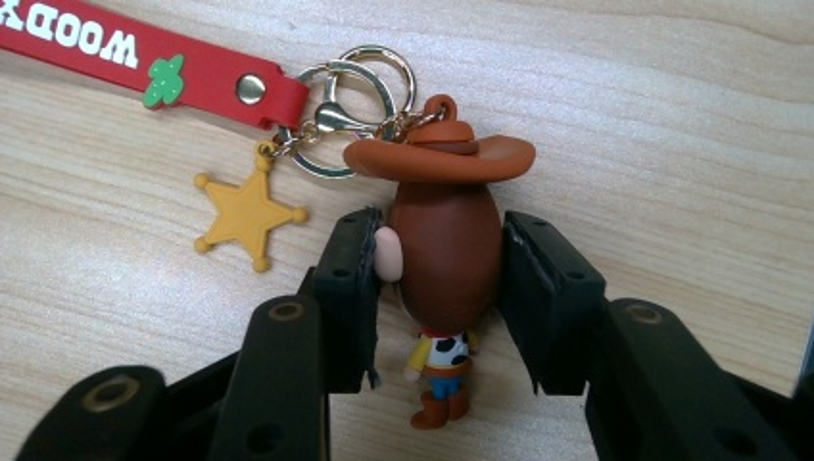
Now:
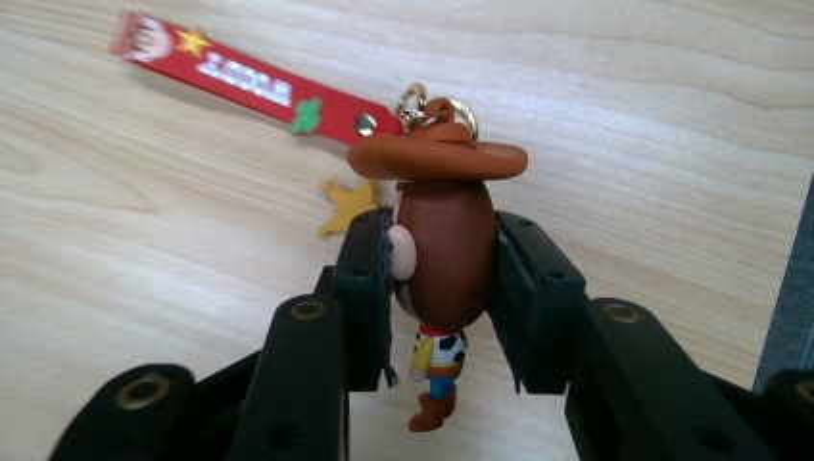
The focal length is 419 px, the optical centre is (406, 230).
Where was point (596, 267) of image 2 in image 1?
hidden
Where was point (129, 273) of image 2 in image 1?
out of view
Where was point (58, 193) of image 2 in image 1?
out of view
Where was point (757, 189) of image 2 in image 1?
[786, 155]
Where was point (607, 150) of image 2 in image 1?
[583, 112]
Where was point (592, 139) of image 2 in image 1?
[561, 97]
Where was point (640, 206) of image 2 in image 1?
[630, 186]
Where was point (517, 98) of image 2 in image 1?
[456, 46]
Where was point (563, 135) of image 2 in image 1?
[522, 93]
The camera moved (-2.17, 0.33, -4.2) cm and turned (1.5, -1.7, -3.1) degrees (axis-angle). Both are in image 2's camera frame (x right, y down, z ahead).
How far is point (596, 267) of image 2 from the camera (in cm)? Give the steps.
In image 1: hidden, so can't triangulate
Estimated depth ≈ 15.1 cm
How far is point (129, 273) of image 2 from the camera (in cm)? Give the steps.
In image 1: out of view, so can't triangulate
Estimated depth ≈ 15.5 cm
